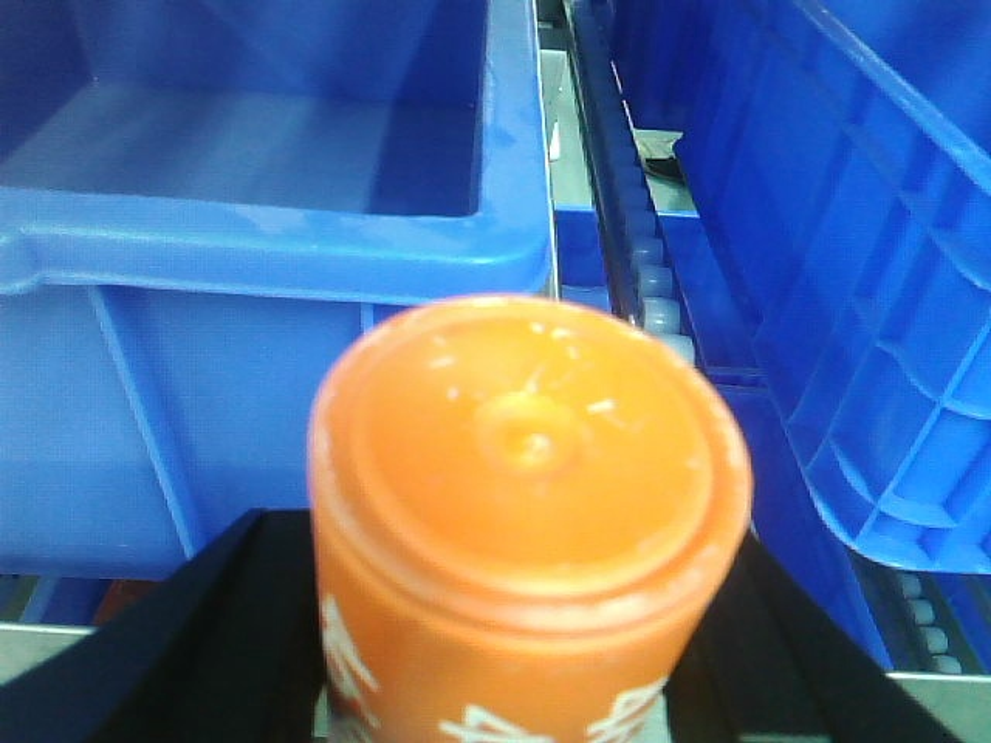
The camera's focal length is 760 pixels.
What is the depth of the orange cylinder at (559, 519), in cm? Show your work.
Actual span ≈ 4.3 cm
Edges: (313, 519), (750, 519)
Span in pixels = 750 − 313 = 437 px
Distance = focal length × actual span / span in pixels = 760 × 4.3 / 437 = 7.5 cm
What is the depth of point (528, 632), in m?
0.067
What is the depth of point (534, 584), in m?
0.068
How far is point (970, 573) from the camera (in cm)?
30.1
